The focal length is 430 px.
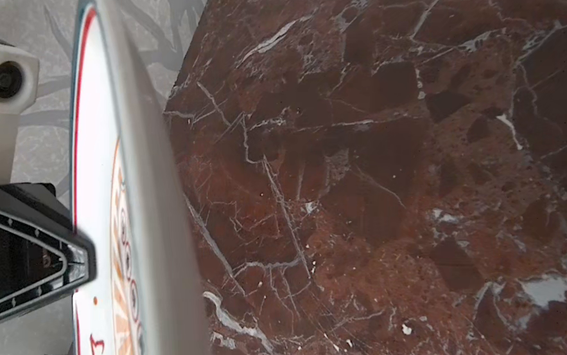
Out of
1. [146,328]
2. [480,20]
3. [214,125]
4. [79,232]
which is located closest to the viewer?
[146,328]

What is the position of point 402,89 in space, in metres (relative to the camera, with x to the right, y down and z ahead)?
(0.089, -0.066, 0.373)

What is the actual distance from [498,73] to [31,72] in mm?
296

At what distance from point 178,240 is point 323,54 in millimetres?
404

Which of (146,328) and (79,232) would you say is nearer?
(146,328)

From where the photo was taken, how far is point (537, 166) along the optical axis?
0.947 feet

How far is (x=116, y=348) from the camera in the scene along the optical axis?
164mm

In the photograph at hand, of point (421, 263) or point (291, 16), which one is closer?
point (421, 263)

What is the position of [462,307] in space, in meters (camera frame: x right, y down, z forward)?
(0.099, 0.070, 0.288)

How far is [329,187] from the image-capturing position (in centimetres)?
38.7

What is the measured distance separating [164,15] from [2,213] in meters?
0.633

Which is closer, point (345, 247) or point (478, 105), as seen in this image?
point (478, 105)

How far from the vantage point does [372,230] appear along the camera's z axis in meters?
0.346

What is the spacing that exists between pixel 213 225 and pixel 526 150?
0.963 feet

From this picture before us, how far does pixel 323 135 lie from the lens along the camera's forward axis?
41.2cm

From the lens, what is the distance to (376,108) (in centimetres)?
38.3

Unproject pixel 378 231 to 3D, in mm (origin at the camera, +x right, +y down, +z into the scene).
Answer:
(64, 36, 343)

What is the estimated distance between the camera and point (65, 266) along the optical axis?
0.181m

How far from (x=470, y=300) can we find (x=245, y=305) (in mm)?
191

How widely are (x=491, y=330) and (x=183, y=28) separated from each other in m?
0.669

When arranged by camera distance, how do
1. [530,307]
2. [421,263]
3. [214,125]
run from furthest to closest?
[214,125]
[421,263]
[530,307]

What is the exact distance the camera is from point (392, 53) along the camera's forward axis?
392 millimetres

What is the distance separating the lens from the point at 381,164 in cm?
36.1
